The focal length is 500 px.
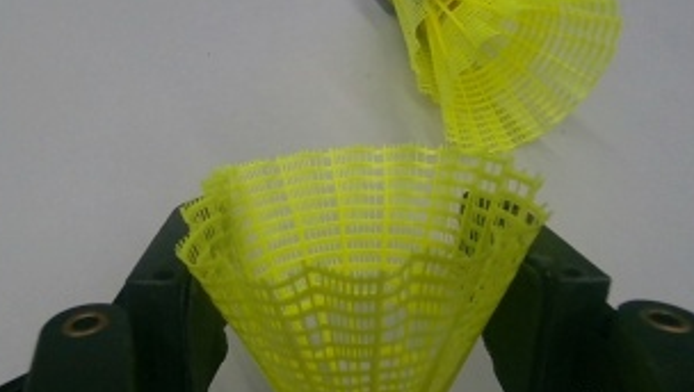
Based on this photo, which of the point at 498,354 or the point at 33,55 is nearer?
the point at 498,354

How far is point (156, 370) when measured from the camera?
7.1 cm

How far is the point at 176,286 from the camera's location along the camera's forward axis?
0.070 m

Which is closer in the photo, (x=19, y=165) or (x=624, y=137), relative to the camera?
(x=19, y=165)

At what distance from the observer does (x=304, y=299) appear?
0.070 meters

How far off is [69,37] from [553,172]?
7.79 inches

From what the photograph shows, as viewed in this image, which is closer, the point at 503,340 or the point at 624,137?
the point at 503,340

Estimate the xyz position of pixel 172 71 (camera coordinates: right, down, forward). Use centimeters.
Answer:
(-6.9, -4.9, 18.9)

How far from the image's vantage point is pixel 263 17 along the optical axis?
0.712 feet

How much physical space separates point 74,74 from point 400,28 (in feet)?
0.460

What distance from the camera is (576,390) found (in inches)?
3.07

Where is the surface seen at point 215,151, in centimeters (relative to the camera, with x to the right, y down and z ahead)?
(-4.7, -1.6, 17.3)

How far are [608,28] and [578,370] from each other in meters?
0.142

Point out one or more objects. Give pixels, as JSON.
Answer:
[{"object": "yellow shuttlecock", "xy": [357, 301]}]

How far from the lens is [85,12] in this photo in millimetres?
199

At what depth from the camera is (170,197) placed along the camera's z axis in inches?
6.27

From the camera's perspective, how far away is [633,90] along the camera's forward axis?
235 millimetres

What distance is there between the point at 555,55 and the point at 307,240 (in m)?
0.136
